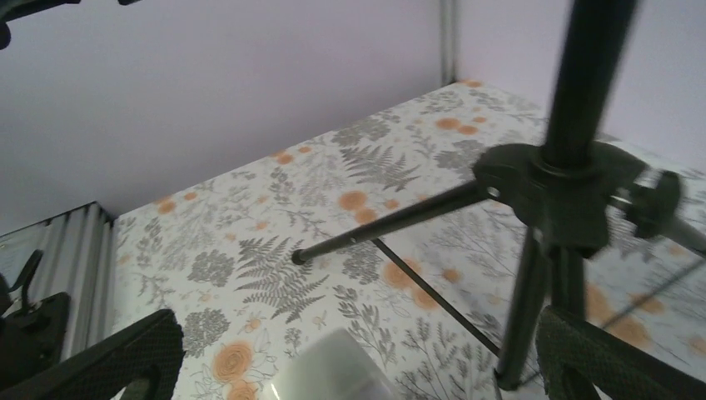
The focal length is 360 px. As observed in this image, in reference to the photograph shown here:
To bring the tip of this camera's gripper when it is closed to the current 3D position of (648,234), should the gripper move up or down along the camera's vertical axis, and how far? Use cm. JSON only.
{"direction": "up", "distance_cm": 2.3}

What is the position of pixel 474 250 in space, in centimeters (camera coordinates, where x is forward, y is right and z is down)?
(40.5, 13.6, 5.3)

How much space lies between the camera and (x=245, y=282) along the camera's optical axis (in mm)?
424

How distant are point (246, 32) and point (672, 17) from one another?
1.831 feet

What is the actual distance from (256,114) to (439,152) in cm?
32.8

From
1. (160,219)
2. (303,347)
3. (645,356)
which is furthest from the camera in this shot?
(160,219)

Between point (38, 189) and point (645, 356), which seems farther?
point (38, 189)

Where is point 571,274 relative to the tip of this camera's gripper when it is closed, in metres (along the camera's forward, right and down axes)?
(0.039, 0.080, -0.007)

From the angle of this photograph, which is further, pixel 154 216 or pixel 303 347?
pixel 154 216

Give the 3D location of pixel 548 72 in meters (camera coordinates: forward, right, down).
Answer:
(0.574, 0.314, -0.212)

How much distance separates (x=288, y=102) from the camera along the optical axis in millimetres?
654

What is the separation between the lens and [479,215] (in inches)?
17.48

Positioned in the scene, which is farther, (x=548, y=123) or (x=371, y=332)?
(x=371, y=332)

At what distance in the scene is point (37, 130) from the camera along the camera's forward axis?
51.2 centimetres

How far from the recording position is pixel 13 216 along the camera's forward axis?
55.9 centimetres

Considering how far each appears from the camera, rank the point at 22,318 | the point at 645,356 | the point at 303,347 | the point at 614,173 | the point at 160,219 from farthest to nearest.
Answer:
the point at 160,219 > the point at 22,318 > the point at 303,347 > the point at 614,173 > the point at 645,356

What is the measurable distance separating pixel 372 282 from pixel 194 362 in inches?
7.84

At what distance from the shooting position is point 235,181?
593 mm

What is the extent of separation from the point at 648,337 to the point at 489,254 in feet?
0.492

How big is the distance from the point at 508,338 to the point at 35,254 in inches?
19.20

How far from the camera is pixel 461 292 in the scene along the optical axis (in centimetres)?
36.7

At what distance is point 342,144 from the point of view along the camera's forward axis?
2.043 ft

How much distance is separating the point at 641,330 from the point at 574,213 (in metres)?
0.268

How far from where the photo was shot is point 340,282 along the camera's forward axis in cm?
40.2

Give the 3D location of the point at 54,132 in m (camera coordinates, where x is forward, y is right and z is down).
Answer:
(0.522, -0.443, -0.105)

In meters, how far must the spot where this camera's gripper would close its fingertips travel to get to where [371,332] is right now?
0.272

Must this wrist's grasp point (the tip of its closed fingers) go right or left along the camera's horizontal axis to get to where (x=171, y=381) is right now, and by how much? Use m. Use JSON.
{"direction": "left", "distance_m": 0.049}
